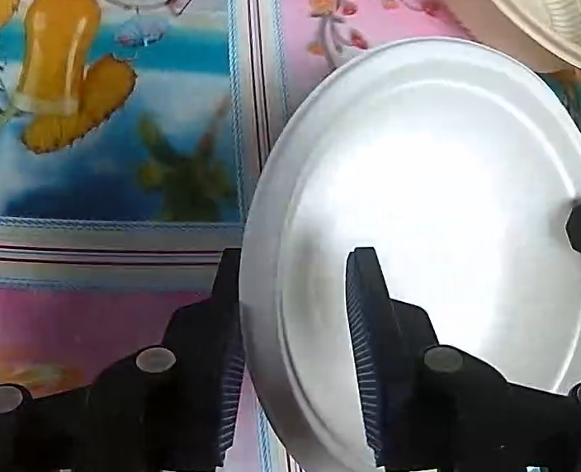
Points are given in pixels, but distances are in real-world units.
From the point at 470,441 to the point at 242,146 it is 13.4 cm.
The 3D distance between the point at 317,429 and the point at 401,365 comes to 3.5 cm.
In this image, the depth of the point at 242,442 is roughly 15.3 cm.
From the viewpoint of this photo, the point at 319,102 is 12.0 cm away.
The point at 436,149 and the point at 242,442 are 11.0 cm apart.
